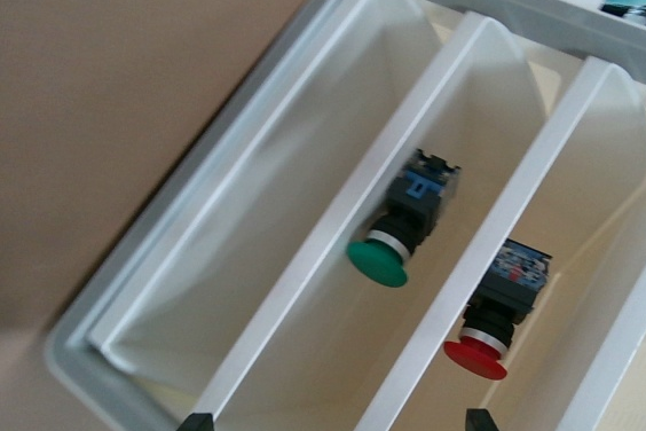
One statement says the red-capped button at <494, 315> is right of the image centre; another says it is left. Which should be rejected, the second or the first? the second
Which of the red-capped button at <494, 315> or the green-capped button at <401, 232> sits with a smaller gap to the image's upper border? the green-capped button
